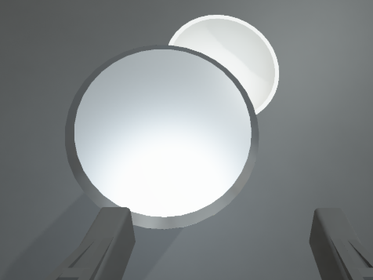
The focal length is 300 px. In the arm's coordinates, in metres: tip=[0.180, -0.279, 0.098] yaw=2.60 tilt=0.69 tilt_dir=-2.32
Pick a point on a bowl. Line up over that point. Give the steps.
Bowl: at (235, 53)
Where the gripper would land if it went straight down: (192, 216)
Gap right in the image ≈ 0.031 m
Gap up in the image ≈ 0.127 m
Image right, in the arm's axes = (cos(yaw), sin(yaw)) = (cos(2.60), sin(2.60)) = (-0.857, 0.516)
Image up, in the arm's axes = (-sin(yaw), cos(yaw)) = (-0.516, -0.857)
Move = gap right × image right + gap up × image up = 0.031 × (-0.857, 0.516) + 0.127 × (-0.516, -0.857) = (-0.092, -0.093) m
Goal = tip + move = (0.180, -0.279) + (-0.092, -0.093) = (0.088, -0.372) m
Distance to move = √((-0.092)² + (-0.093)²) = 0.131 m
Lined up before moving (within 0.02 m)? 0.131 ≥ 0.02, so no
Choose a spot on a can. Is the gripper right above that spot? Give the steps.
Can: at (162, 135)
Where the gripper would land if it went straight down: (192, 216)
Gap right in the image ≈ -0.018 m
Gap up in the image ≈ 0.029 m
Image right, in the arm's axes = (cos(yaw), sin(yaw)) = (cos(2.60), sin(2.60)) = (-0.857, 0.516)
Image up, in the arm's axes = (-sin(yaw), cos(yaw)) = (-0.516, -0.857)
Move = gap right × image right + gap up × image up = -0.018 × (-0.857, 0.516) + 0.029 × (-0.516, -0.857) = (0.000, -0.034) m
Goal = tip + move = (0.180, -0.279) + (0.000, -0.034) = (0.180, -0.313) m
Distance to move = √(0.000² + (-0.034)²) = 0.034 m
Lined up (within 0.02 m)? 0.034 ≥ 0.02, so no
